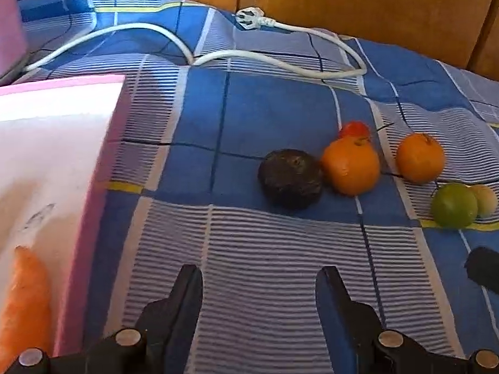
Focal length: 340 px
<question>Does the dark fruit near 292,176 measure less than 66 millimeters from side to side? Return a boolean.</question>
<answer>true</answer>
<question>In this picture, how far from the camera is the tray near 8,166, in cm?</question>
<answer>18.7 centimeters</answer>
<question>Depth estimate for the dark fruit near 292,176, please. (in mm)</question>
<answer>192 millimeters</answer>
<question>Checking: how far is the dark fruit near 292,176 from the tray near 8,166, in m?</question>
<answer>0.195 meters</answer>
